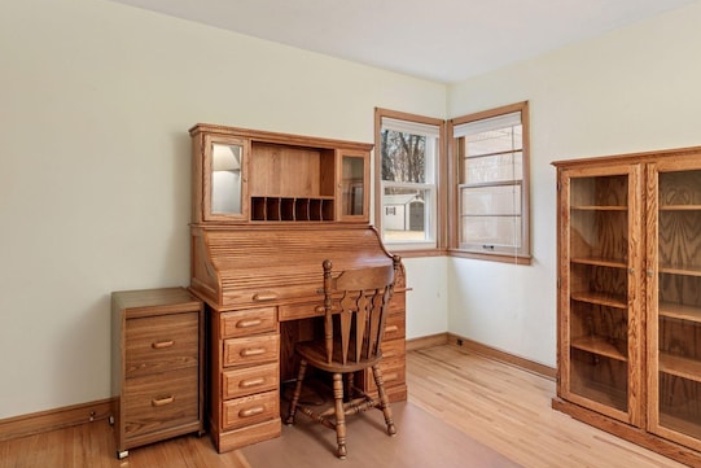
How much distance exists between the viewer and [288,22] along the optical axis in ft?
9.05

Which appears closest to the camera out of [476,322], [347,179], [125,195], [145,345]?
[145,345]

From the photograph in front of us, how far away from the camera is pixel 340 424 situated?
2.25 meters

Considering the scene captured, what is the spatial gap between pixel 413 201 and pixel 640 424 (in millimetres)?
2367

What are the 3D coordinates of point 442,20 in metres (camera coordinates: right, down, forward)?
(0.61, -1.42, 2.76)

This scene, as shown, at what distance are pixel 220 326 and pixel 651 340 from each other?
2375mm

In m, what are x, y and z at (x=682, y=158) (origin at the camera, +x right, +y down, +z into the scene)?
(1.74, -0.40, 2.26)

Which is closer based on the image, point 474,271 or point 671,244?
point 671,244

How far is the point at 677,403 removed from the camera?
93.8 inches

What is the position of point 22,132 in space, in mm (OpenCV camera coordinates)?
(-1842, -568, 2239)

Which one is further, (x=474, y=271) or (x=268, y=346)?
(x=474, y=271)

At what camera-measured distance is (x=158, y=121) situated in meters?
2.63

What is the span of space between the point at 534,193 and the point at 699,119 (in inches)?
43.7

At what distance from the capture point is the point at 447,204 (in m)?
4.15

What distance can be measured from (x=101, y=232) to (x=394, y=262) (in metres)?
1.80

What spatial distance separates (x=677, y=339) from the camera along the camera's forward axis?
7.93ft

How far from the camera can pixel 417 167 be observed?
4112 mm

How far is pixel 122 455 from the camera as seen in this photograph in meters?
2.10

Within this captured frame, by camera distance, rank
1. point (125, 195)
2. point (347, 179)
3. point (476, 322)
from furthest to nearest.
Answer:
1. point (476, 322)
2. point (347, 179)
3. point (125, 195)

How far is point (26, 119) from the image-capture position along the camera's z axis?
7.37 ft

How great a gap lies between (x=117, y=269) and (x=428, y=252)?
8.73 ft

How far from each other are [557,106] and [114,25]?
318 centimetres
